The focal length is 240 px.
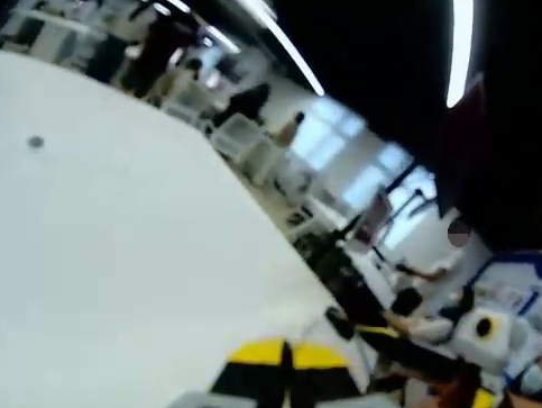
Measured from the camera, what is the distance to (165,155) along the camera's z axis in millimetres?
585

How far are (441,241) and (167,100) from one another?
4366 millimetres

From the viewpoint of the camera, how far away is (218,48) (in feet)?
15.10

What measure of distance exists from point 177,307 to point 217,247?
0.18 metres

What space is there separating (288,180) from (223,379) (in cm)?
449.1

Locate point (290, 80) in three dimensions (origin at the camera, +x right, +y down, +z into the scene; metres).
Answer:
(0.407, -2.988, 5.120)

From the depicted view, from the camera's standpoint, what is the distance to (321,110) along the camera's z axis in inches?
183.20

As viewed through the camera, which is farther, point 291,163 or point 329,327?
point 291,163

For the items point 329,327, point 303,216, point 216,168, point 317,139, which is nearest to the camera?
point 329,327

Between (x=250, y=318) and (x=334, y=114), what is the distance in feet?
15.90

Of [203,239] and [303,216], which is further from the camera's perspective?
[303,216]

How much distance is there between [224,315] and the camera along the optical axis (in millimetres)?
301

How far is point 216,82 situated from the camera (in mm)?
3079

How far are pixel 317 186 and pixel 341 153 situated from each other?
0.81 m

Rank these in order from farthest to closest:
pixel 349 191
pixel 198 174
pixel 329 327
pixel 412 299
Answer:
1. pixel 349 191
2. pixel 412 299
3. pixel 198 174
4. pixel 329 327

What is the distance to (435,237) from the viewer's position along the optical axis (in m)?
3.22

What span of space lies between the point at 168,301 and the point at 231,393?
0.766 feet

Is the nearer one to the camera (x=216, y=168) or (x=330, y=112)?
(x=216, y=168)

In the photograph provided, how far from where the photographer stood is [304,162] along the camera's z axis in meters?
4.48

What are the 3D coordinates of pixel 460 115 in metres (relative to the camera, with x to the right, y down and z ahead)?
(0.567, -0.293, 0.510)

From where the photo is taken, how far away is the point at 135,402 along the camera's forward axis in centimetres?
12.1

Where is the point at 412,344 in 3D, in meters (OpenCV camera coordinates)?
(0.155, 0.152, 0.191)

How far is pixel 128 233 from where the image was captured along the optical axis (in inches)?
11.36
